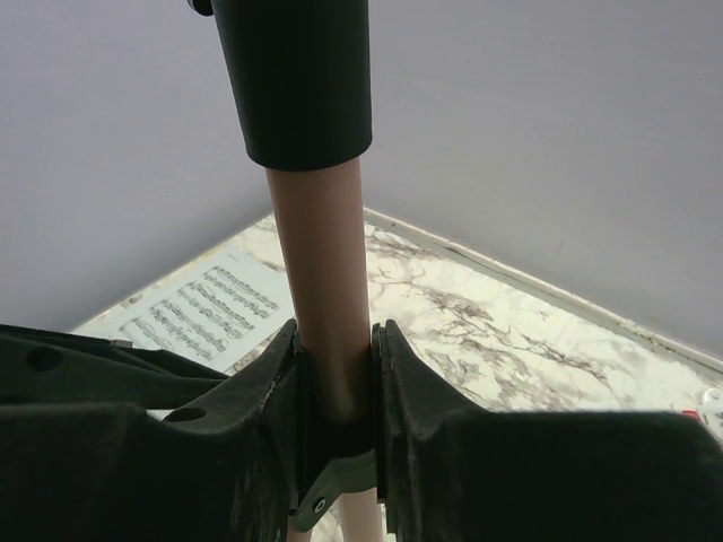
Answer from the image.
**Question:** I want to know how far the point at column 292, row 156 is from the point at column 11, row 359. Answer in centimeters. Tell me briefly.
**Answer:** Estimated: 12.1 centimeters.

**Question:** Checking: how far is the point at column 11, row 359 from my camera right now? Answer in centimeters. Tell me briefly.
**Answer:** Looks like 13.4 centimeters.

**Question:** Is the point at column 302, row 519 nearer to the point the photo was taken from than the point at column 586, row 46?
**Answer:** Yep.

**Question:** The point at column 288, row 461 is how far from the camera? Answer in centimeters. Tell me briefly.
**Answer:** Roughly 9.7 centimeters.

